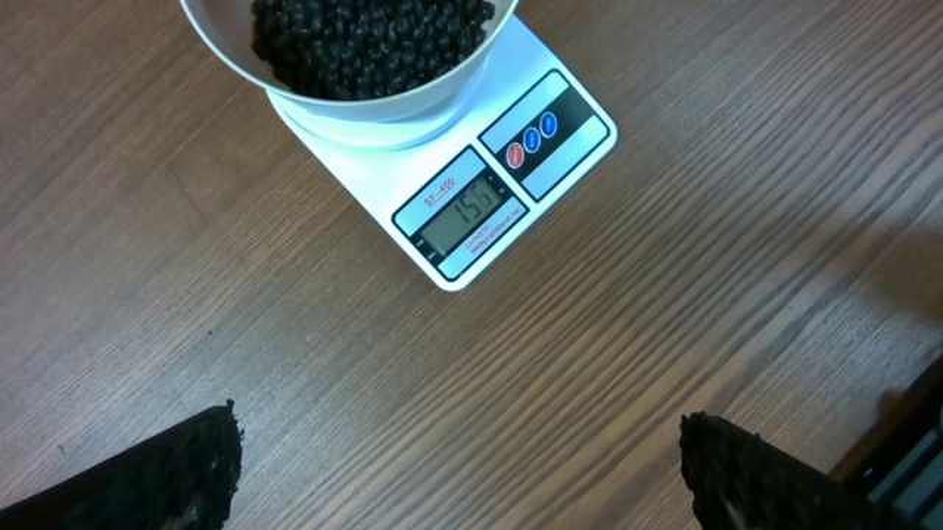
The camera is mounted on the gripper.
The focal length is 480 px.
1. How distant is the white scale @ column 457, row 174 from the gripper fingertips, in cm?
21.7
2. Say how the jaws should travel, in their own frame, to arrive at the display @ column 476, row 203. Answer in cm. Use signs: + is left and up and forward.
[-0.2, -2.3, 21.0]
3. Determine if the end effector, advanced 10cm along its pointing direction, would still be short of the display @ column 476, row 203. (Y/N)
Y
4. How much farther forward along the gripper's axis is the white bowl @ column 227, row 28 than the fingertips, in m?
0.200
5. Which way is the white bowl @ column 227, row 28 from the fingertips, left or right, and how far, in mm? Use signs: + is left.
125
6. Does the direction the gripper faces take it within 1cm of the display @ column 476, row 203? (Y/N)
N
